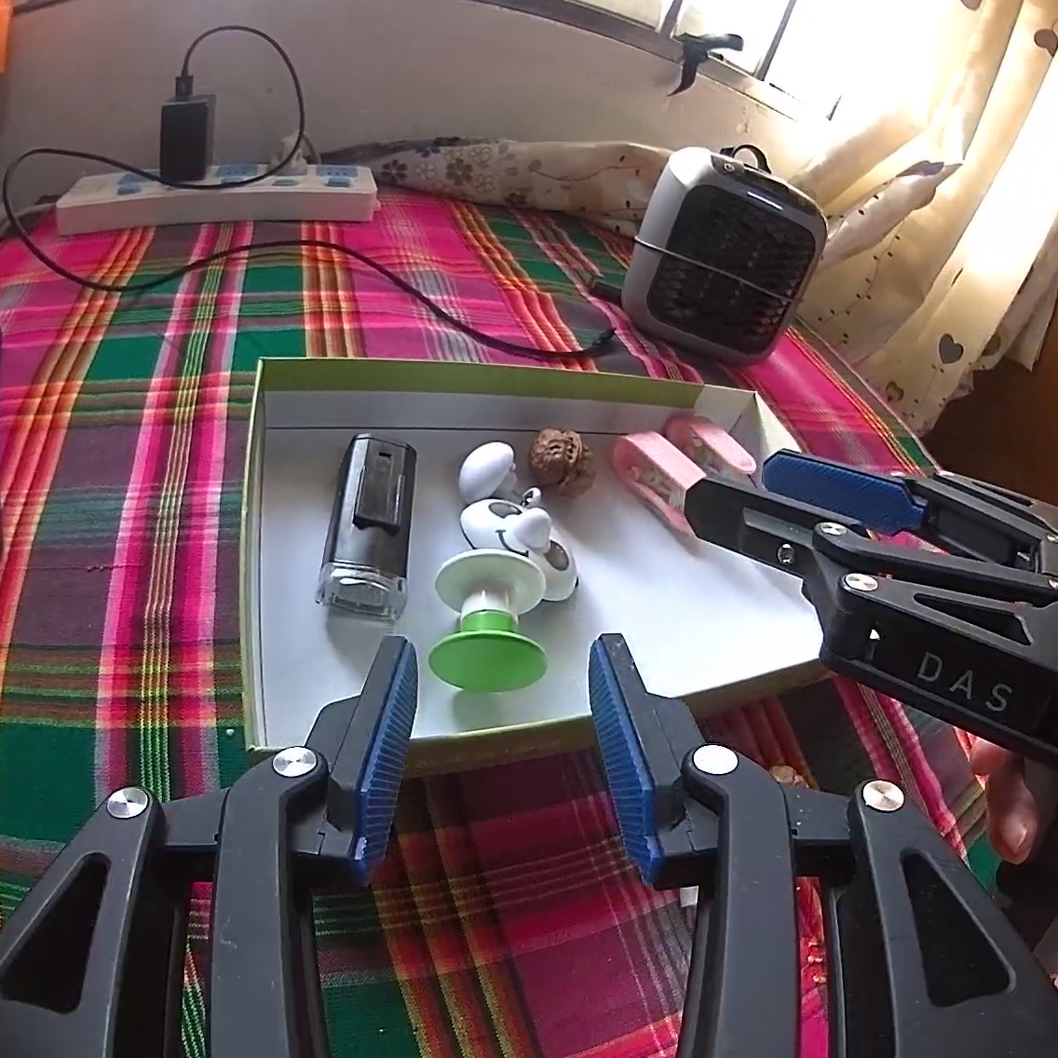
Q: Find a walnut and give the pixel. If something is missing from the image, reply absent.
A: column 562, row 457
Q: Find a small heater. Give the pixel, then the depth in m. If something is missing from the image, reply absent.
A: column 725, row 252, 0.32m
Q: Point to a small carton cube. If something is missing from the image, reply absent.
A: absent
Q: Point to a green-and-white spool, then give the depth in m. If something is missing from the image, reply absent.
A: column 486, row 627, 0.16m
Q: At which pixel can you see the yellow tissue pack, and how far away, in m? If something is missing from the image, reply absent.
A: absent
